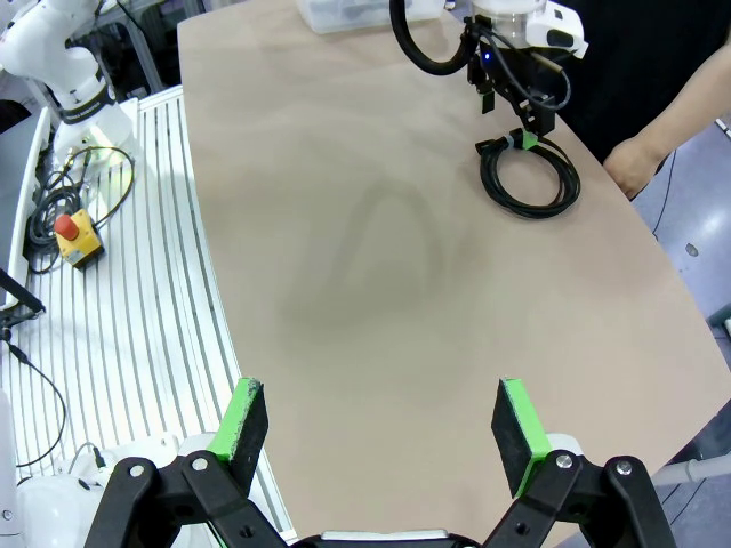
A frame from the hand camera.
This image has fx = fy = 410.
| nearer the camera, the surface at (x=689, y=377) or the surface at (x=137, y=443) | the surface at (x=689, y=377) |
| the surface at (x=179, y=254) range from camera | 0.662 meters |
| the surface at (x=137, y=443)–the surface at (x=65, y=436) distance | 0.155 meters |
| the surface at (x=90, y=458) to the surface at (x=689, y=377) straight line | 0.824 meters |
